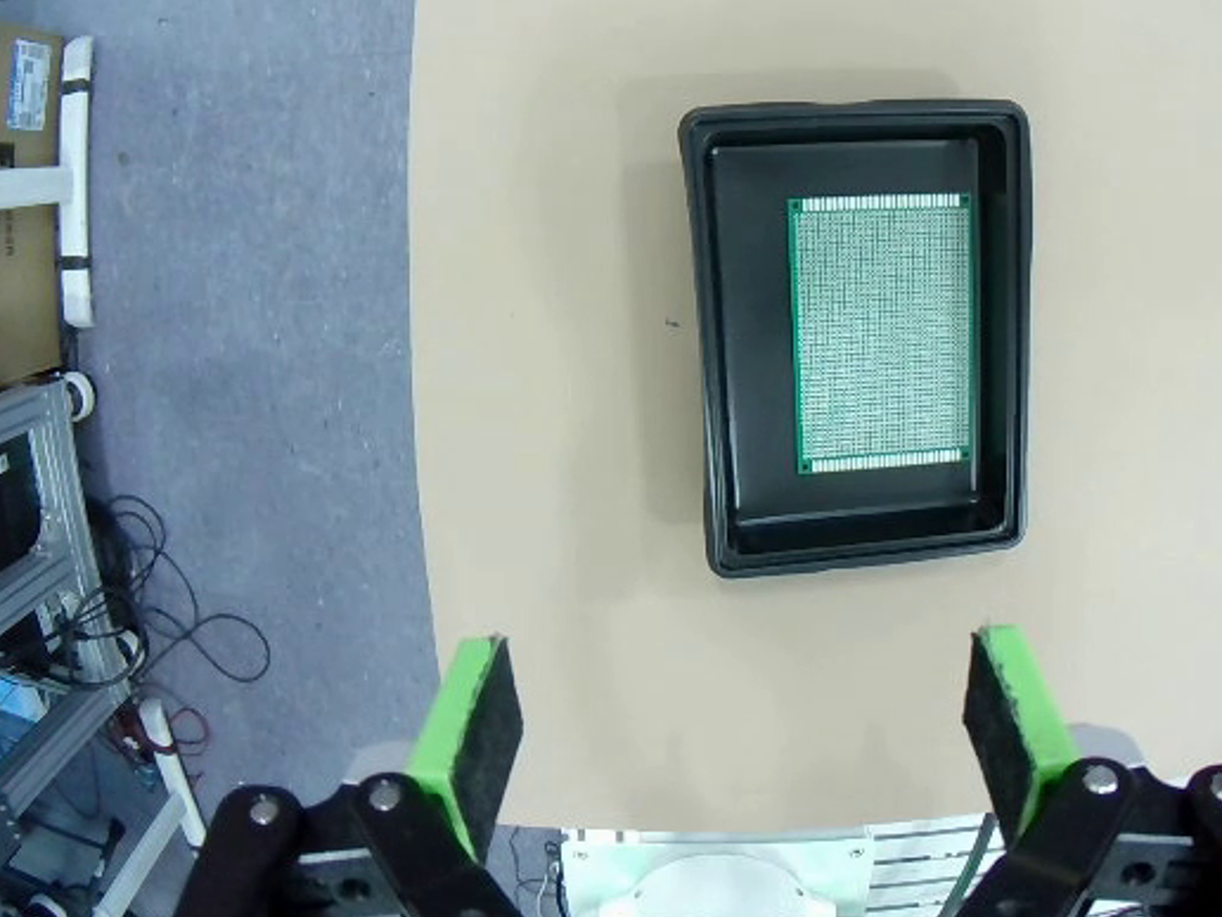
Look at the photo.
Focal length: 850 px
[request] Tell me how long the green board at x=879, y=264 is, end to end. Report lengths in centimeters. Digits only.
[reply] 11.9
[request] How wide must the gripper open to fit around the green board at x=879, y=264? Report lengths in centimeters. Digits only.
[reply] 7.9
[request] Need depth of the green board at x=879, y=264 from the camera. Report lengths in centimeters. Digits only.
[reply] 35.3
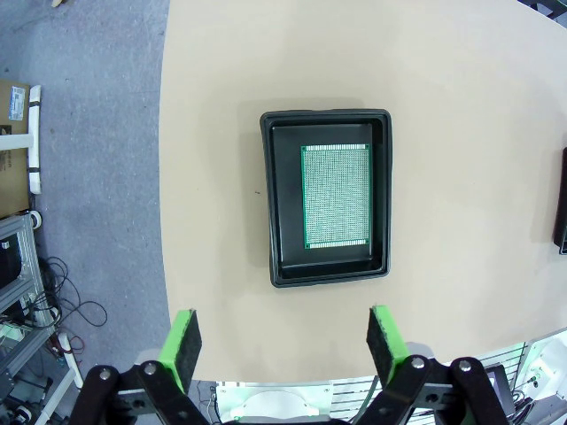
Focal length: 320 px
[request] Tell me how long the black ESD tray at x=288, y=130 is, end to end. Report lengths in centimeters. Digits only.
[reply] 19.0
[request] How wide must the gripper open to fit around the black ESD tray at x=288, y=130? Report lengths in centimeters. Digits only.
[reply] 13.1
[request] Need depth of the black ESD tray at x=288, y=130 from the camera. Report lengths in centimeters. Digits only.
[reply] 33.7
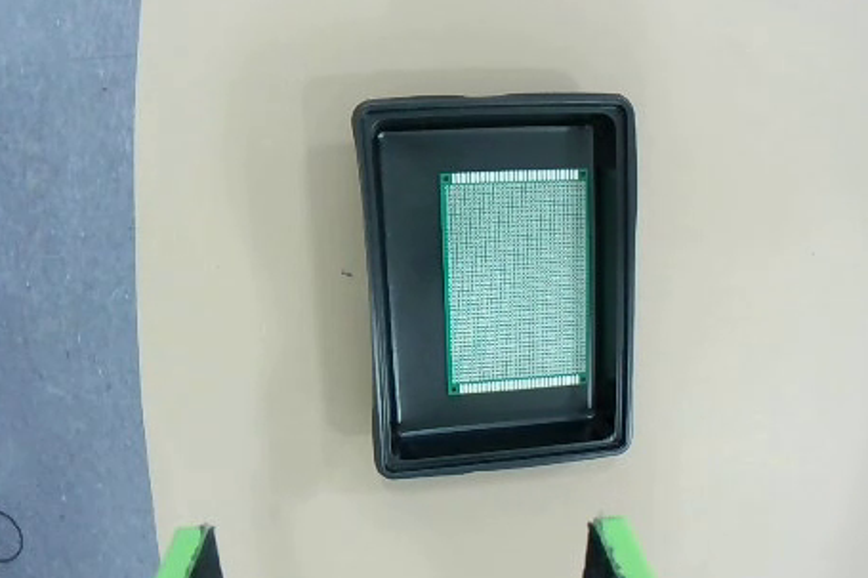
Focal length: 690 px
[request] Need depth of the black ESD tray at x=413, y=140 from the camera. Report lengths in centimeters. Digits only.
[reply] 33.8
